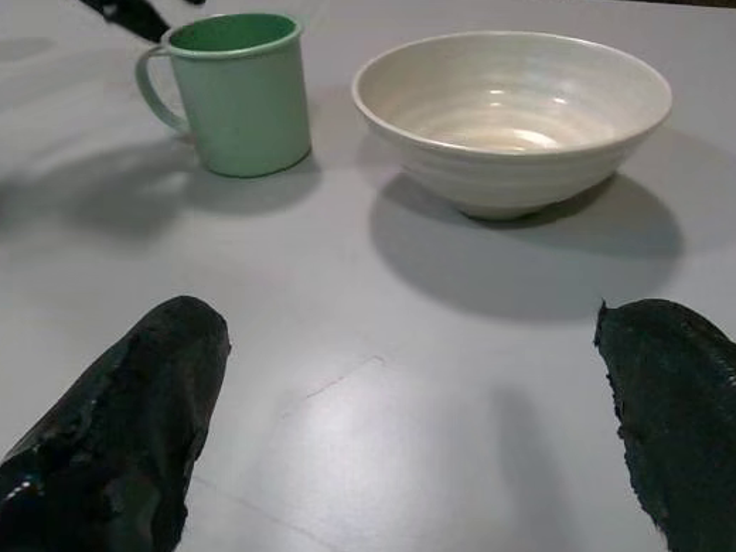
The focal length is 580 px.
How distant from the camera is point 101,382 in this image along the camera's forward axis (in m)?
0.068

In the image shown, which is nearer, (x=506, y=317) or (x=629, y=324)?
(x=629, y=324)

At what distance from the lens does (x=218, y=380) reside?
99 millimetres

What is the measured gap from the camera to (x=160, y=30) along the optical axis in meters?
0.357

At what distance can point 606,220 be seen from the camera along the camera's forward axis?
0.307 m

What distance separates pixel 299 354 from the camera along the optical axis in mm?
252

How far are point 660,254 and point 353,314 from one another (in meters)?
0.156

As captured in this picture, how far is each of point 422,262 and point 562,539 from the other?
0.148 metres

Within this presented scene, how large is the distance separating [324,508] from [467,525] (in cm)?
4.9

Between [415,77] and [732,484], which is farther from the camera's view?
[415,77]

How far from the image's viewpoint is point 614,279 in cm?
27.3

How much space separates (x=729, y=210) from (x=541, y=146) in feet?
0.347

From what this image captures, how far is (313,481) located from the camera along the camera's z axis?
0.206 metres

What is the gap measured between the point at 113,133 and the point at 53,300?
19.0cm

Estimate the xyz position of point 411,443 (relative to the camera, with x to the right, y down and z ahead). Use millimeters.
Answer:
(16, 63, 214)

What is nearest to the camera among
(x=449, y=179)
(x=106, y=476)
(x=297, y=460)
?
(x=106, y=476)

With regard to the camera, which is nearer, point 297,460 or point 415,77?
point 297,460

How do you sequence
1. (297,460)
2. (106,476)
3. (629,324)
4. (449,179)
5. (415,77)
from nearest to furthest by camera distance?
(106,476)
(629,324)
(297,460)
(449,179)
(415,77)

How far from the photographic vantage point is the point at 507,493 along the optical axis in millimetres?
196

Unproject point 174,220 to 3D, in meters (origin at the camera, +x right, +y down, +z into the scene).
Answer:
(-0.114, -0.033, 0.341)

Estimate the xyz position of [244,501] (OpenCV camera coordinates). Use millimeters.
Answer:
(-44, 80, 202)

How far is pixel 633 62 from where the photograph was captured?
31.1cm

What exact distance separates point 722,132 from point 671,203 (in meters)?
0.095
